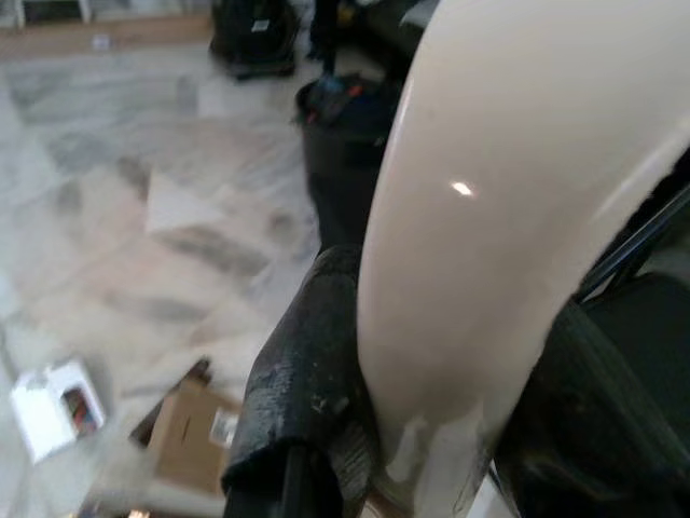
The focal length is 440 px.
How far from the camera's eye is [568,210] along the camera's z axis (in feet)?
0.23

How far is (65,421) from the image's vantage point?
753 mm

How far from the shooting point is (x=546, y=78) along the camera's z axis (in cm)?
6.5

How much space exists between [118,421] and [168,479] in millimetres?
190

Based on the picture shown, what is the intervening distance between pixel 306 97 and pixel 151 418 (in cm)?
76.0

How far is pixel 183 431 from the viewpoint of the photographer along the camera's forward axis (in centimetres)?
71.8

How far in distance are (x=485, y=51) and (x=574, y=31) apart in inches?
0.48

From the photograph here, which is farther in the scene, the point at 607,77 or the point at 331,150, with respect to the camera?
the point at 331,150

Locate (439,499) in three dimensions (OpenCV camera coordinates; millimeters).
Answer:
(15, 39, 71)

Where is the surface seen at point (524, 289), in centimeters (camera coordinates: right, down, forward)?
(3.1, 0.6, 7.6)

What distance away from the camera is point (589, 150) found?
0.07m

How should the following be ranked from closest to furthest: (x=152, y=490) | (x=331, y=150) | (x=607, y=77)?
1. (x=607, y=77)
2. (x=152, y=490)
3. (x=331, y=150)

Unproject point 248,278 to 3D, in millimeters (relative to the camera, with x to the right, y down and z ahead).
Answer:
(-221, 55, 1012)

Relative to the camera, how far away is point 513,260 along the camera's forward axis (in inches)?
2.95

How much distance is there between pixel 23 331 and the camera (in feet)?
3.01

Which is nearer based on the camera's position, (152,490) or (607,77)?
(607,77)

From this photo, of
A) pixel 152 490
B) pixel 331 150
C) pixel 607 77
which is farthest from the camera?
pixel 331 150

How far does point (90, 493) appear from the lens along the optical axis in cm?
73.6

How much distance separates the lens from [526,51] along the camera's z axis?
65mm

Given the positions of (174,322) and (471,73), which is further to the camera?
(174,322)
